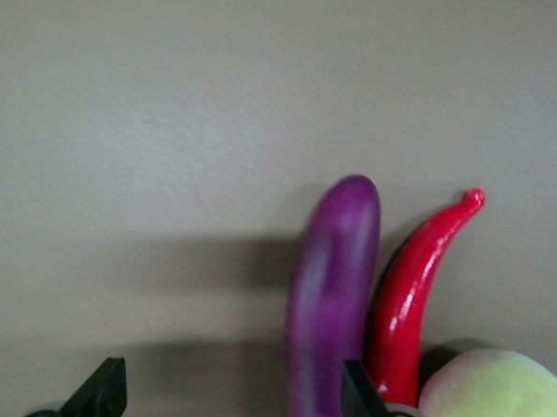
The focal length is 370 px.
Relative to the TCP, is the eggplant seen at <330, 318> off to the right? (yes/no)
Yes.
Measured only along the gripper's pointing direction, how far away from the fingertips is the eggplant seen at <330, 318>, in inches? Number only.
0.6
